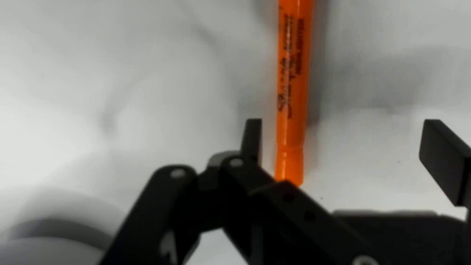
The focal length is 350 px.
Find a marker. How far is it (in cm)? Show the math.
Location: (295, 68)
Opposite edges: (277, 83), (308, 84)
Apparent size = sqrt((308 - 277)^2 + (84 - 83)^2) = 31 px
Actual size: about 1.7 cm
Distance from the camera = focal length * actual size / apparent size = 350 * 1.7 / 31 = 19.2 cm
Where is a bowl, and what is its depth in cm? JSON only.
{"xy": [44, 251], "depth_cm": 21.0}
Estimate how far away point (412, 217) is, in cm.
9.5
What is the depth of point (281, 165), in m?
0.209
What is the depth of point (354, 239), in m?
0.076
